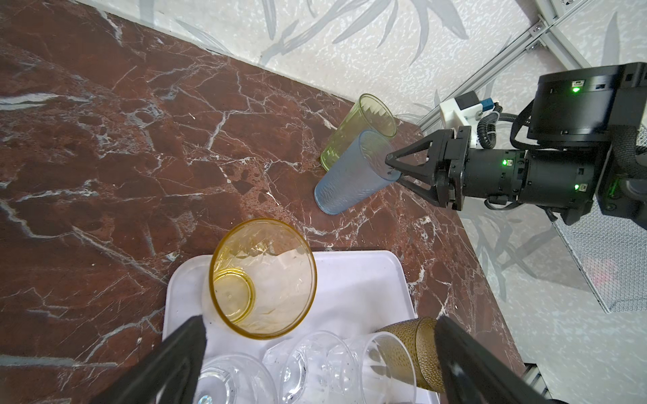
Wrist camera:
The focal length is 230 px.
In camera coordinates, point (164, 388) has a depth of three inches.
Looking through the camera, point (99, 379) is about eight inches away.
Point (584, 37) appears at a camera distance of twenty-one inches.
In this image, the depth of point (405, 195) is roughly twenty-three inches.
By my estimate, point (216, 228) is twelve inches from the camera.
From the lens, point (223, 151) is about fourteen inches away.
